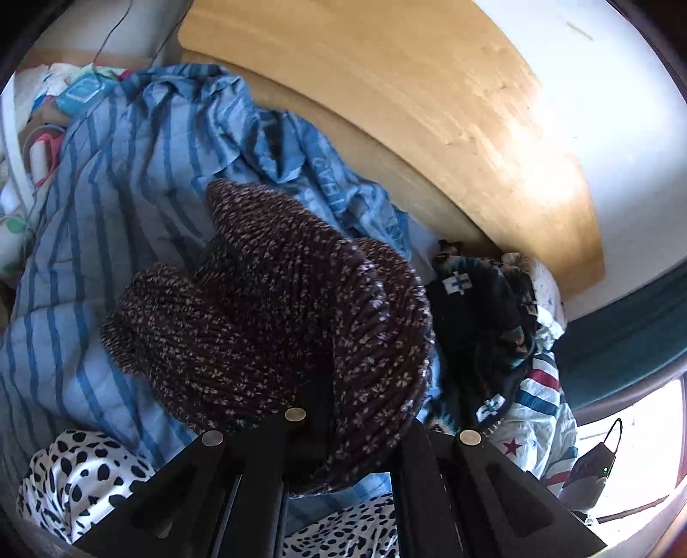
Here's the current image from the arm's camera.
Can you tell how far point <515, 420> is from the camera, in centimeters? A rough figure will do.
That's 43 cm.
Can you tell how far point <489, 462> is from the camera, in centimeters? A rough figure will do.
That's 5 cm.
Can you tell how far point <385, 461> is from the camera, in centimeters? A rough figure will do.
That's 7 cm.
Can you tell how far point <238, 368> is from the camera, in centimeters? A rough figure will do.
That's 12 cm.
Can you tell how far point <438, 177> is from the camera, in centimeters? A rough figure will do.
That's 52 cm.
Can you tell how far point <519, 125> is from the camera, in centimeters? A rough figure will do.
That's 37 cm.
